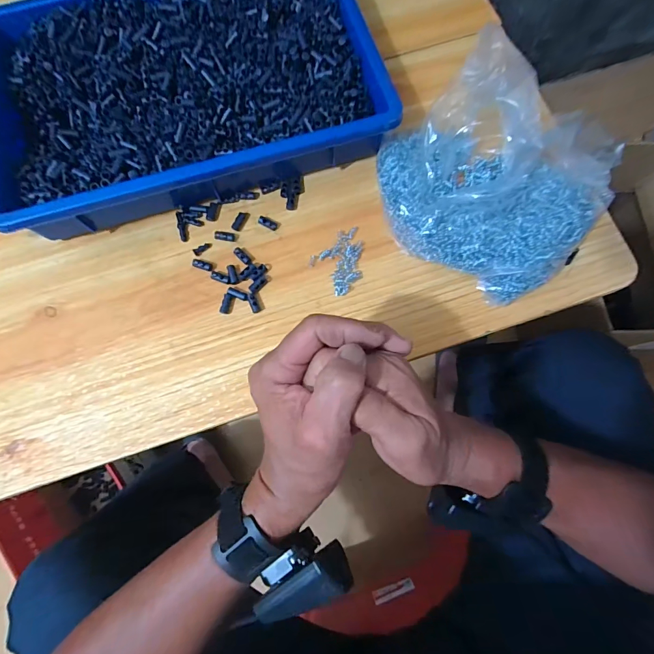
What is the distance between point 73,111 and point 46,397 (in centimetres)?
28.3

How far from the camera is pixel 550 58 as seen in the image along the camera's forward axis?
3.122 ft

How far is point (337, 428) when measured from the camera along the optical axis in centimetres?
20.0

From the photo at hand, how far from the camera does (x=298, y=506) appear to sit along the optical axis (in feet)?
0.759

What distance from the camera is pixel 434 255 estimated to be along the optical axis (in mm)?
340

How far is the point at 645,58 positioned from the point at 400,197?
55.13 inches

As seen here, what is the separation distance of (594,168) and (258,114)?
32.3cm

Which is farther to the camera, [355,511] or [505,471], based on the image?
[355,511]

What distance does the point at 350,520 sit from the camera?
785 mm

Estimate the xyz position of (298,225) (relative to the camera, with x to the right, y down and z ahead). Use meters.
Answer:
(-0.028, -0.101, 0.372)

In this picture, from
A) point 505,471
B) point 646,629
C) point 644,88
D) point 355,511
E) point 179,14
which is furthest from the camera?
point 644,88

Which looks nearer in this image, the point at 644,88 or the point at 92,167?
the point at 92,167

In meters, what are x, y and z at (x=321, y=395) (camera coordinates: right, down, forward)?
(-0.003, 0.037, 0.204)

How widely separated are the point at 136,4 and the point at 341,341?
414 millimetres

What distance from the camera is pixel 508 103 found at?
311mm

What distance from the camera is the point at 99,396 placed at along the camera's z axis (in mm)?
341

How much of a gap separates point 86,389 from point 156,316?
89mm

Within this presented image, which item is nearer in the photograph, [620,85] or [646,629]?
[646,629]

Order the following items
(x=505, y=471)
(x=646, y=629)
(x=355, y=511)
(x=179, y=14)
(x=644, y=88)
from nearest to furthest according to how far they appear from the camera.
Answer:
1. (x=505, y=471)
2. (x=646, y=629)
3. (x=179, y=14)
4. (x=355, y=511)
5. (x=644, y=88)

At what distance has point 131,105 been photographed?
14.39 inches

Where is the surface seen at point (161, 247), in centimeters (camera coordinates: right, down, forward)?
(-16.2, -7.8, 36.6)

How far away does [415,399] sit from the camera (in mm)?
223

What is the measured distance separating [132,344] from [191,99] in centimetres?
24.0
